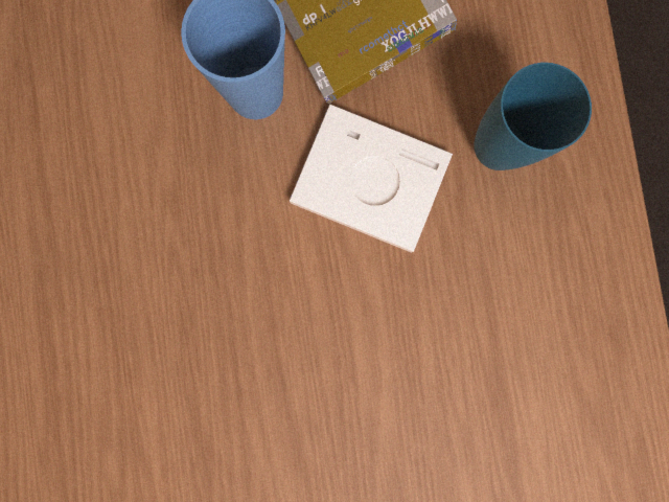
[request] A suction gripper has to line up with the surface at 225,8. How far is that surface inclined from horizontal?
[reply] 84 deg.
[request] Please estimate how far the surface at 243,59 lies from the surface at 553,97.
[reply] 254 mm.
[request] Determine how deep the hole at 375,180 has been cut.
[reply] 4 mm.
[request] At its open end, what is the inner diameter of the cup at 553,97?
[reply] 61 mm.
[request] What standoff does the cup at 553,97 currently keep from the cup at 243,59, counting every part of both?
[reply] 154 mm.
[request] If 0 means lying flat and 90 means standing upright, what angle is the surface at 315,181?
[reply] 0 deg.
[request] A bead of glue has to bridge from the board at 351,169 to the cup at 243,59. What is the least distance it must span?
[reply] 41 mm.
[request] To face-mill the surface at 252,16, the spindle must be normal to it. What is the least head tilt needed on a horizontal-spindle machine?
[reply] 6 deg.
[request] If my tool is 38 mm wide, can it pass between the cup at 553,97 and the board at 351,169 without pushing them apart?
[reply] No.
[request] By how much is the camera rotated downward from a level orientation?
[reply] 86 deg.
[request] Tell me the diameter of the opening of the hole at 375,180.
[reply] 43 mm.
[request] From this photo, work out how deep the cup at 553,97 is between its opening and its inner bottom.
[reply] 94 mm.
